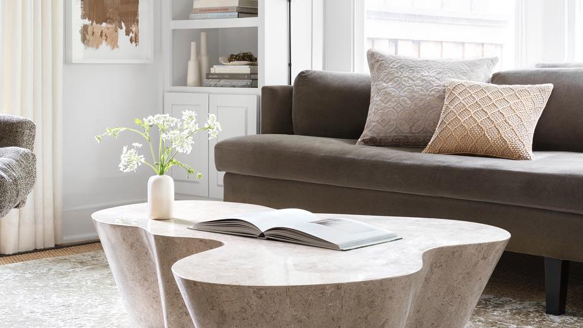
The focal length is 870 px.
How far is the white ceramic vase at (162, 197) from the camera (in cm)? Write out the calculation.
Edges: (161, 175), (161, 220)
Actual span ≈ 14.3 cm
Span in the image = 220 - 175 = 45 px
Depth = focal length × actual span / span in the image = 870 × 14.3 / 45 = 276.5 cm
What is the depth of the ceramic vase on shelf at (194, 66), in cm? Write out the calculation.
Edges: (193, 41), (193, 86)
Actual span ≈ 25.5 cm
Span in the image = 86 - 41 = 45 px
Depth = focal length × actual span / span in the image = 870 × 25.5 / 45 = 493.0 cm
